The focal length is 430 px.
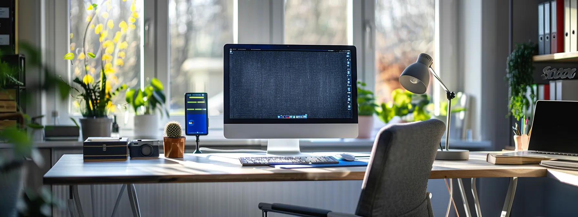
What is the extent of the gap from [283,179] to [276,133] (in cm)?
42

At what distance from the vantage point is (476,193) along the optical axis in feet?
6.70

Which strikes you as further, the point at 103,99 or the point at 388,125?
the point at 103,99

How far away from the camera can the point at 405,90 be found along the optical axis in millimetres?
2818

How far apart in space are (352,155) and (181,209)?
1.16m

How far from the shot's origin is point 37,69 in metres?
0.28

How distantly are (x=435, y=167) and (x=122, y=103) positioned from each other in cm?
188

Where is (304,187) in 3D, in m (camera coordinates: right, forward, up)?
(0.09, 2.54, -0.46)

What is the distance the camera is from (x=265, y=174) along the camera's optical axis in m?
1.43

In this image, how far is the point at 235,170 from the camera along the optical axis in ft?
4.86

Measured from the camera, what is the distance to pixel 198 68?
8.78 ft

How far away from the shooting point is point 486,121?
267 centimetres

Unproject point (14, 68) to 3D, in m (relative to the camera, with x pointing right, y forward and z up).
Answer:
(-0.24, 0.38, 0.03)

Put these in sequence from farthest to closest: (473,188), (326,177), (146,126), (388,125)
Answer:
(146,126) > (473,188) > (326,177) > (388,125)

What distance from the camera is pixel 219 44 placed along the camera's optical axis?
269 cm

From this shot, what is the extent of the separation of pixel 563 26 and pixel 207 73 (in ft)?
6.44

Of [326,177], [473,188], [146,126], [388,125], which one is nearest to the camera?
[388,125]

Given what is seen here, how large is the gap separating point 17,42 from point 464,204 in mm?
2265

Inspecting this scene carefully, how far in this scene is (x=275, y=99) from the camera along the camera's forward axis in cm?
183

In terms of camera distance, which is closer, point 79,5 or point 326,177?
point 326,177

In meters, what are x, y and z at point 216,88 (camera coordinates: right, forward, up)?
(-0.45, 2.69, 0.12)

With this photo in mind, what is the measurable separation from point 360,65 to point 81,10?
68.9 inches

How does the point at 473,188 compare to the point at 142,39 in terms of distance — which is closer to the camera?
the point at 473,188
